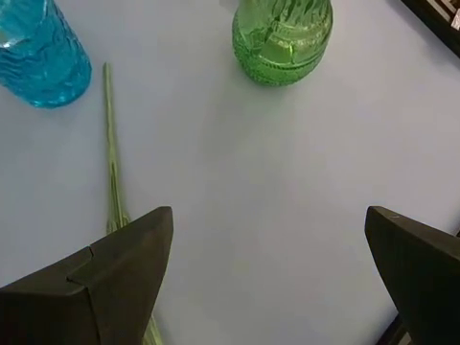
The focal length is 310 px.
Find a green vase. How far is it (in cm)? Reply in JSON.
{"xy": [283, 38], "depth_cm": 20.4}
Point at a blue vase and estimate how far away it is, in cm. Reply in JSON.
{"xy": [14, 43], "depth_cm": 17.2}
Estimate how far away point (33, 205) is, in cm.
23.1
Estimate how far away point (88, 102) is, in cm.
25.1
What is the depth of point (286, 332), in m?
0.244
